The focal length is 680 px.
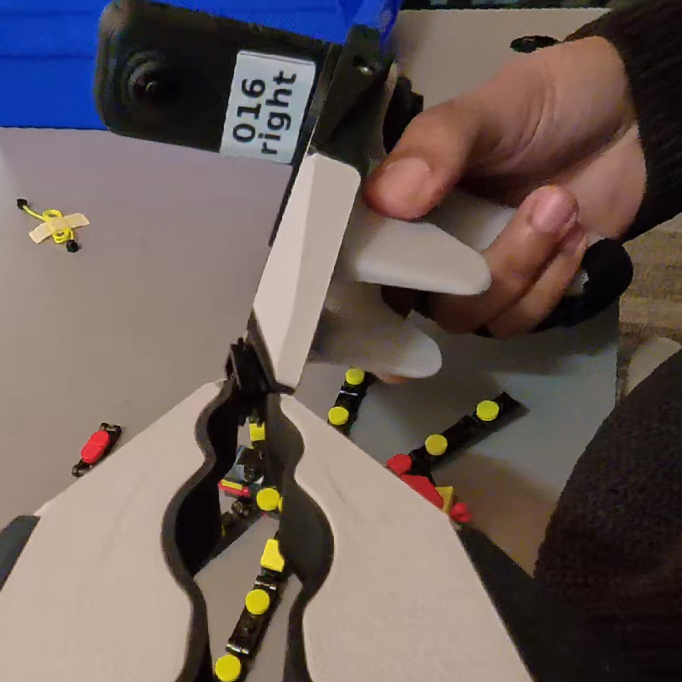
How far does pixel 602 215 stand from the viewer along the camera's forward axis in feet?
0.899

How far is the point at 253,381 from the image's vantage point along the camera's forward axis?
155 mm

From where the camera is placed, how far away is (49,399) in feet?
0.972

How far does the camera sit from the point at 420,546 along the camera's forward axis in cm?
9.0

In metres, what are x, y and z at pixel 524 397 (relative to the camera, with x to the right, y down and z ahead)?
(0.073, 0.027, 0.293)

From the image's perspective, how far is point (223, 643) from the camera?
0.206m

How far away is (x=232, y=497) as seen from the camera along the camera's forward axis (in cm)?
24.8

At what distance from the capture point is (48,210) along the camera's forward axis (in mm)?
428

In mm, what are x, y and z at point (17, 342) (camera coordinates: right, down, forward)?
(-164, 3, 328)

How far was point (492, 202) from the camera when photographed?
9.81 inches

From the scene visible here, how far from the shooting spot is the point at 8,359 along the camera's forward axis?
0.318 metres

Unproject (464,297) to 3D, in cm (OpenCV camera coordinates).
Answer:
(4.0, -1.2, 24.8)
